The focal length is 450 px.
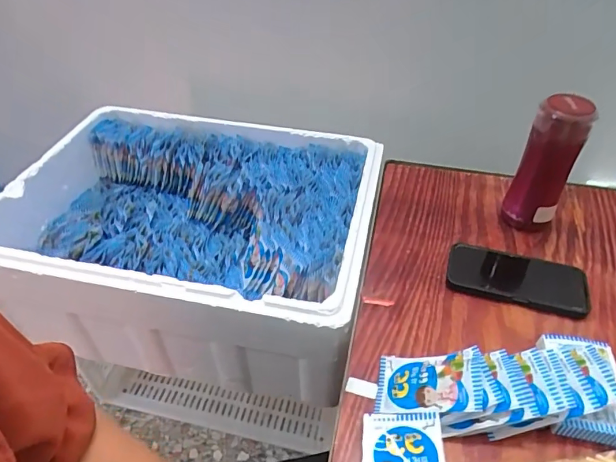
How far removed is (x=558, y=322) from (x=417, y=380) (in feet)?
0.687

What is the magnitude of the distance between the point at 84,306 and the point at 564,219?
0.707 meters

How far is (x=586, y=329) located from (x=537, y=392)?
0.502 ft

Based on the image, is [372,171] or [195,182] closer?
[372,171]

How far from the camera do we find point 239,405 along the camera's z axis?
1.100 meters

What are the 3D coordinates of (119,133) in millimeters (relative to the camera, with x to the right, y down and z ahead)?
(-371, -191, 884)

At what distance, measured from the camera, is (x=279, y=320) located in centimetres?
53.6

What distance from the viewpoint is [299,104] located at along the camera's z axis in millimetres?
751

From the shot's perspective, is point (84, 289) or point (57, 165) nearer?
point (84, 289)

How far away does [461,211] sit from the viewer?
694 millimetres

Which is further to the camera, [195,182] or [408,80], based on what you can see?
[195,182]

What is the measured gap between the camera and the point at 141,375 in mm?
1152

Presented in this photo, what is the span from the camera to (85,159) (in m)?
0.866

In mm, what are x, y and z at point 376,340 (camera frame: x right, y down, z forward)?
(79, 127, 520)

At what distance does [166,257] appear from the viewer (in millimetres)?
768

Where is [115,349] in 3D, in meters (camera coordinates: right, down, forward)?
(-0.293, 0.180, 0.682)

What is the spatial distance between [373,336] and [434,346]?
0.232 ft

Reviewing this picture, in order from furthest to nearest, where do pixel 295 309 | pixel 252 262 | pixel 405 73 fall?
1. pixel 252 262
2. pixel 405 73
3. pixel 295 309

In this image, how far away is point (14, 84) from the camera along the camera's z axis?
95.8 centimetres

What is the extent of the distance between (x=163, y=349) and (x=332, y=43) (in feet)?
1.562

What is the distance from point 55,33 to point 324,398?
2.649 feet

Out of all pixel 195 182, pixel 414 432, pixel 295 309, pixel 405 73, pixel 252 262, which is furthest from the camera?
pixel 195 182

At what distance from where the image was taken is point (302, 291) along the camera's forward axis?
0.622 metres
